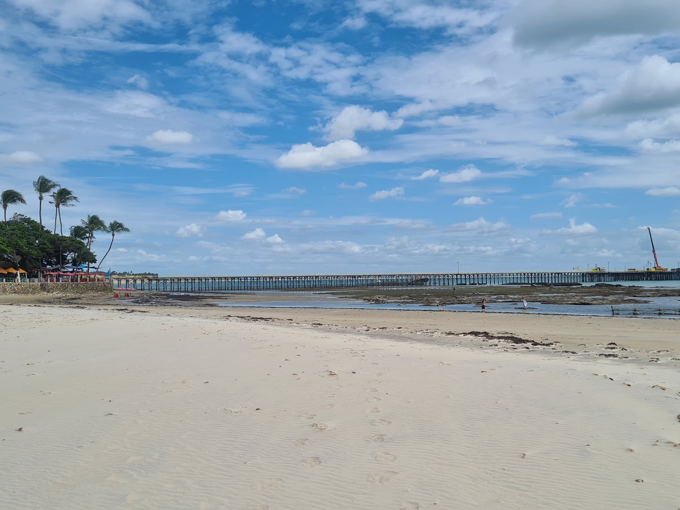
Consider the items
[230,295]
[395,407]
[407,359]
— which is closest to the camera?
[395,407]

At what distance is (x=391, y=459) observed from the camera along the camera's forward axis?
563 centimetres

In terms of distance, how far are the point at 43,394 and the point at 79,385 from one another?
679 mm

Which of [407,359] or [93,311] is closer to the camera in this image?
[407,359]

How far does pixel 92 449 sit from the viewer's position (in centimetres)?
592

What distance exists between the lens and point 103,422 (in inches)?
273

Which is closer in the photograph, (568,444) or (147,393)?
(568,444)

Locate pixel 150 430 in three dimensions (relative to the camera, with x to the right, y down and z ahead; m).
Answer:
(-2.34, 2.19, 6.58)

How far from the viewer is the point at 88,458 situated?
5.65 metres

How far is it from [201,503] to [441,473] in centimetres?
233

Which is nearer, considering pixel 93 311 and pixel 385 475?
pixel 385 475

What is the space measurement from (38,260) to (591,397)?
245 feet

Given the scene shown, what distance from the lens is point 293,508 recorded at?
4526 millimetres

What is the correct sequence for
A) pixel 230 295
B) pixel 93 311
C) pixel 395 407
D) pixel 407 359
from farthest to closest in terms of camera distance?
pixel 230 295 → pixel 93 311 → pixel 407 359 → pixel 395 407

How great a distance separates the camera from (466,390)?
8.87 metres

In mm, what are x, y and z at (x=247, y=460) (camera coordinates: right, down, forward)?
(-983, 2202, 5619)

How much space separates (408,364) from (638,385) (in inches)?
176

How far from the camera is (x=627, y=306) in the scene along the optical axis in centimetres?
3808

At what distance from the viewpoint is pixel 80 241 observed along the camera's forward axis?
254 feet

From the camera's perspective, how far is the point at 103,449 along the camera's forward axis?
19.4 ft

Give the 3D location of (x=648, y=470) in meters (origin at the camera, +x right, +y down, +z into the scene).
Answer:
(3.20, 2.24, 5.24)

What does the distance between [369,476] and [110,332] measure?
44.8 feet

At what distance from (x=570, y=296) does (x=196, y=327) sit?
42.7 m
